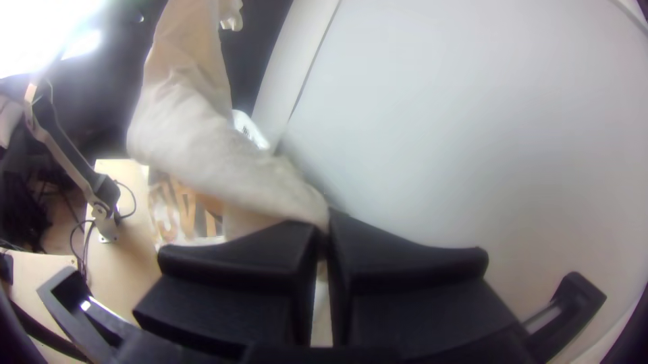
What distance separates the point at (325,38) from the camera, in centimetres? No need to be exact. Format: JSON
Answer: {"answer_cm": 114}
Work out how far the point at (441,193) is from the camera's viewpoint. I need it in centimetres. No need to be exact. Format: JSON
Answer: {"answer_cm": 67}
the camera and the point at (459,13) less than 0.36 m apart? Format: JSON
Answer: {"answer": false}
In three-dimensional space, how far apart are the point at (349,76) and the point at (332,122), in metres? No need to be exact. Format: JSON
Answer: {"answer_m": 0.23}
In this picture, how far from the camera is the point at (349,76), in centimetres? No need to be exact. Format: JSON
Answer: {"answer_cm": 100}
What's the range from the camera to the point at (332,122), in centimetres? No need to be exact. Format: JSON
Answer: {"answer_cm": 108}
